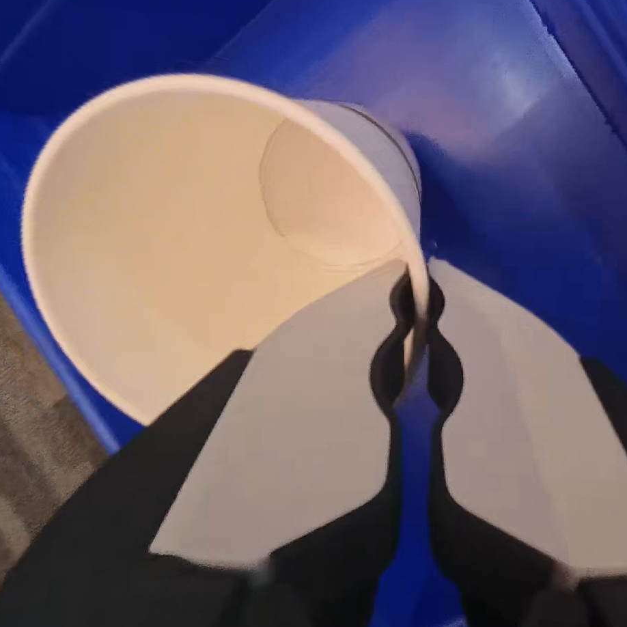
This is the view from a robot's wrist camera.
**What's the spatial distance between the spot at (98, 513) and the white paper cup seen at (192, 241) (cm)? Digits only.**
9

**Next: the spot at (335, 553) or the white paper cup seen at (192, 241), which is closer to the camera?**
spot at (335, 553)

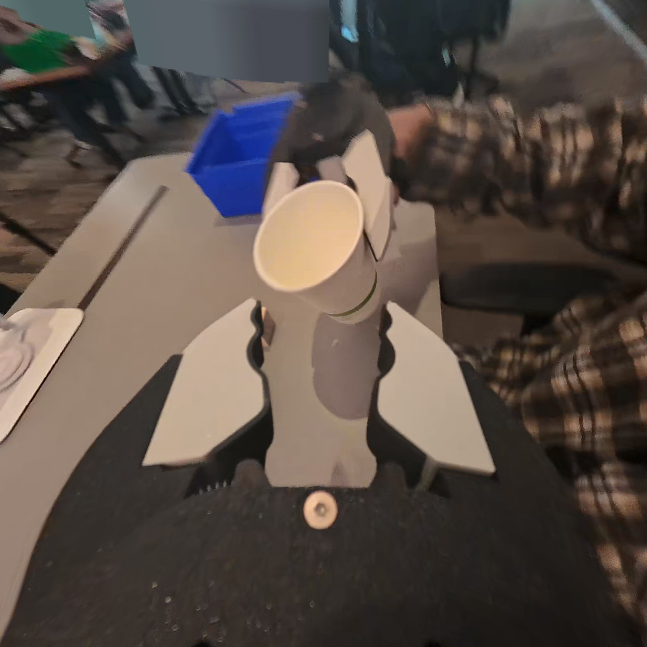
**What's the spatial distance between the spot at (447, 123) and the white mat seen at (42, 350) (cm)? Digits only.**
63

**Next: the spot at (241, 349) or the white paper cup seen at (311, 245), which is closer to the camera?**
spot at (241, 349)

